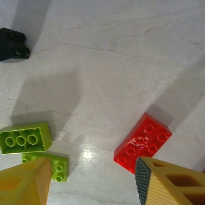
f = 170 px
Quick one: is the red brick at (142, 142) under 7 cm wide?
yes

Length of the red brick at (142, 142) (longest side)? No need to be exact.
Estimated 6 cm.

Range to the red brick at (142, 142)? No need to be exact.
Depth: 17 cm.

